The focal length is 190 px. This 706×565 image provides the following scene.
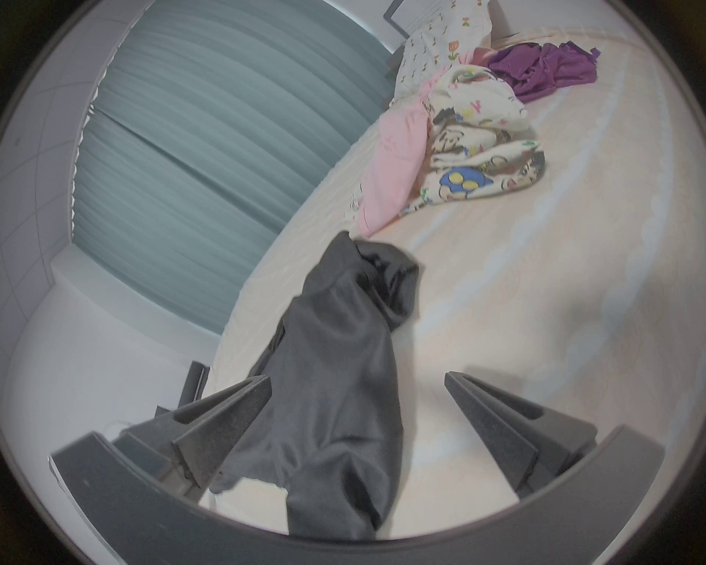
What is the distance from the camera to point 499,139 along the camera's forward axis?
0.376 ft

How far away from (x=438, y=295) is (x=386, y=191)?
0.467ft

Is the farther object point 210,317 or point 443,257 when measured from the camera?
point 210,317

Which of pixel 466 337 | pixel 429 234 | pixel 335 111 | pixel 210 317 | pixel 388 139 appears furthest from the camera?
pixel 210 317

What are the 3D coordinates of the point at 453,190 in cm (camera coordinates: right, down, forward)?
(9.4, -8.5, 15.3)

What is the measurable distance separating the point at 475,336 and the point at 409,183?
16.0cm

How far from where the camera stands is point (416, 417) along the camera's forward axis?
10.1cm

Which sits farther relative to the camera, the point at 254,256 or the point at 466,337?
the point at 254,256

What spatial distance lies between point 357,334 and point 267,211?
1.547m

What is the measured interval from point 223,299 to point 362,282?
7.284 ft

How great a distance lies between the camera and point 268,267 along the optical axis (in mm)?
799

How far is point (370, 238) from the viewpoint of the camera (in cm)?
24.9

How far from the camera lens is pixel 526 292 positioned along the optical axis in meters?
0.088

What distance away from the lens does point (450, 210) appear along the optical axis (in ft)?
0.541

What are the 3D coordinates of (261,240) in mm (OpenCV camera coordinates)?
(-791, -364, 1541)

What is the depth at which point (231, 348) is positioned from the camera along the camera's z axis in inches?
24.44

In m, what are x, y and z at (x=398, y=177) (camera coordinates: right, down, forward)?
(0.051, -0.115, 0.189)

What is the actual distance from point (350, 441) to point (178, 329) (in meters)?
2.737

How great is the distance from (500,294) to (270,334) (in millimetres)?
384

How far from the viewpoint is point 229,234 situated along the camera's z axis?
1.448 m

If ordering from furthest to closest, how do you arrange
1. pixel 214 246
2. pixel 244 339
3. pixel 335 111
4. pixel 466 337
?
1. pixel 214 246
2. pixel 335 111
3. pixel 244 339
4. pixel 466 337

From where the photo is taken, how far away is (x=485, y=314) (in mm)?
102

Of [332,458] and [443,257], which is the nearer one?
[332,458]
